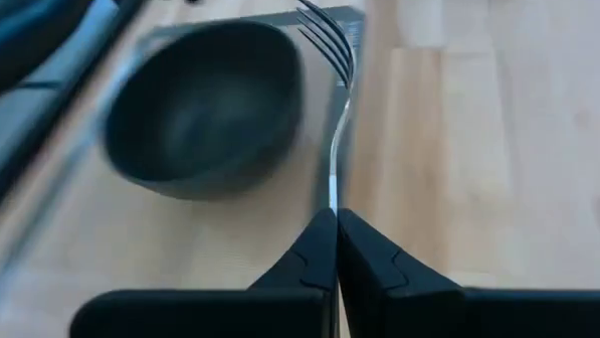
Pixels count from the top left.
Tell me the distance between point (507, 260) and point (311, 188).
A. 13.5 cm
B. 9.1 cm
A

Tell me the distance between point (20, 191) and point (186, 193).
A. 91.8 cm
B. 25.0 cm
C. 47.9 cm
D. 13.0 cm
B

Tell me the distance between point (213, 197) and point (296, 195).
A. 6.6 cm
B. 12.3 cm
A

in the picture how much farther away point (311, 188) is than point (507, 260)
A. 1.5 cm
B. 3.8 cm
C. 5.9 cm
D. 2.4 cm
C

